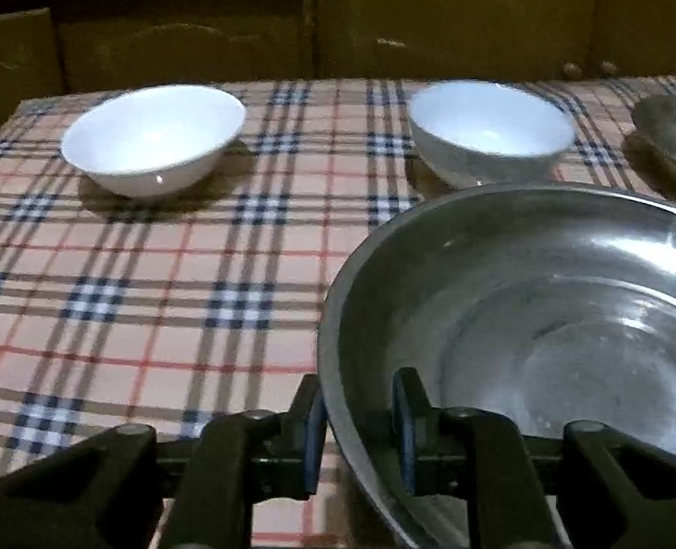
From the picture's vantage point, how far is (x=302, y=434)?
10.5 centimetres

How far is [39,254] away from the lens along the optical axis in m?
0.36

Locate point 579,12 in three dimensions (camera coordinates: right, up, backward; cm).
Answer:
(29.0, 31.7, -60.0)

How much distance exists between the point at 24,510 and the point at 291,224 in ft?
1.05

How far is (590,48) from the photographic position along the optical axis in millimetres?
627

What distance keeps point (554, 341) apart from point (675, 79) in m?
0.60

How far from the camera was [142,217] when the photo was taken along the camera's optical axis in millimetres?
386

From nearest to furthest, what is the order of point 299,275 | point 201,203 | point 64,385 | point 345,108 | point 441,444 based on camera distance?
point 441,444
point 64,385
point 299,275
point 201,203
point 345,108

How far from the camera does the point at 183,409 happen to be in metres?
0.27

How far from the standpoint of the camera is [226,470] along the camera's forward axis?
83mm

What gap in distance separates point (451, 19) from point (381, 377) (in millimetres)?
574

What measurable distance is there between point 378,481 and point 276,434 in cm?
3.2

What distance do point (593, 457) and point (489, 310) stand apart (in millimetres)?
121

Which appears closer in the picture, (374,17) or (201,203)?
(201,203)

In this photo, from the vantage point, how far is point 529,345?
19.4cm

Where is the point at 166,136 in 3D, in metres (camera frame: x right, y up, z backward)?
(-0.137, 0.108, -0.433)

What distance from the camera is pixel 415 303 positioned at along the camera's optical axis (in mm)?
192

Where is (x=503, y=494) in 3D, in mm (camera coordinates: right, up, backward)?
(23, -31, -75)

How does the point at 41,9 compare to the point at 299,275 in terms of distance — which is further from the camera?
the point at 41,9

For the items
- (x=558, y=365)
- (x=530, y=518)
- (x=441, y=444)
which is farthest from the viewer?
(x=558, y=365)

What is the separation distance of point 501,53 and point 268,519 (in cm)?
60.3

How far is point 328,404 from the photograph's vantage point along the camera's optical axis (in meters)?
0.14

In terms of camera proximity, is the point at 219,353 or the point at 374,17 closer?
the point at 219,353
